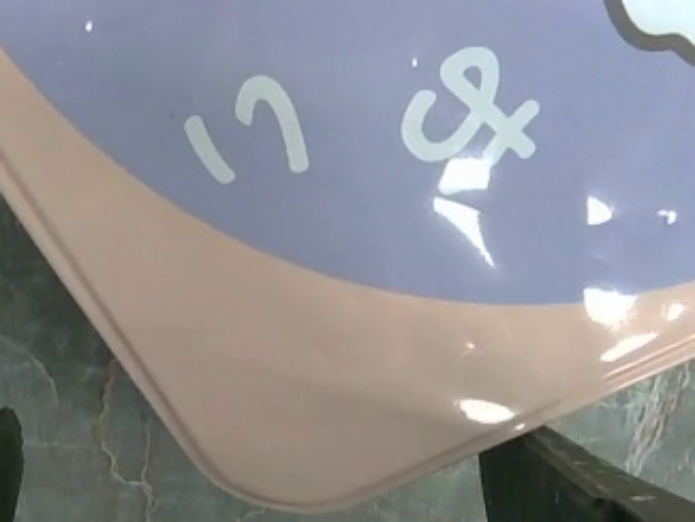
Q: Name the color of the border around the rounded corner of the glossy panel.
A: The border is a pinkish beige.
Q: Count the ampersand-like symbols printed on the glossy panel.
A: There is one ampersand-like symbol.
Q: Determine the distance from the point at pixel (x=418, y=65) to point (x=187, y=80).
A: 28 mm
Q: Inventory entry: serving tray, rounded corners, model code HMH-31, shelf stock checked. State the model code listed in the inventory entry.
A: HMH-31
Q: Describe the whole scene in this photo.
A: A glossy panel with a rounded corner and a raised rim fills most of the view, printed with a curved area of color and a few pale markings. Bright reflections shine on its surface. Beneath it is a dark greenish-grey surface with veins like marble, and dark gripper parts show at the bottom edge.
